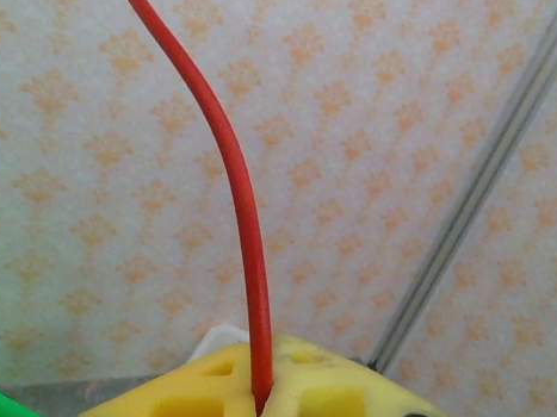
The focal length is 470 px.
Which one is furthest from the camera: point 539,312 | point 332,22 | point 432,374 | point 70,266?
point 432,374

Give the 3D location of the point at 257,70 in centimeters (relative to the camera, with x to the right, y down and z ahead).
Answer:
(-2.8, -17.6, 59.2)

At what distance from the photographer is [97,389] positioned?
0.745 metres

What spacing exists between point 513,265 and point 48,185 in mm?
730

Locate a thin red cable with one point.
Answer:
(234, 176)

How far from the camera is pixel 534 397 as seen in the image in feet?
2.487

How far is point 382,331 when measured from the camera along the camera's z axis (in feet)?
3.331

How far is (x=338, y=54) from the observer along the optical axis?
622 mm

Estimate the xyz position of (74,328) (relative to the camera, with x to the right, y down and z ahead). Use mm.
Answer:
(-305, 179, 695)

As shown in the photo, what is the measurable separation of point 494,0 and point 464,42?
6.8 centimetres

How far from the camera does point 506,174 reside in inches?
32.35

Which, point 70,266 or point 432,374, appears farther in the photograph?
point 432,374

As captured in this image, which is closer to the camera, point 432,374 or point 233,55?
point 233,55

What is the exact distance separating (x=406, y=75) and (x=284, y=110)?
19.4 cm

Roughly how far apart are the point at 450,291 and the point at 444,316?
0.167 feet

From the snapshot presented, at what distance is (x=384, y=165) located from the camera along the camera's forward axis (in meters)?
0.762

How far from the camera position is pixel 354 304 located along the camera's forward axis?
36.62 inches

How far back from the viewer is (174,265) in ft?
2.320
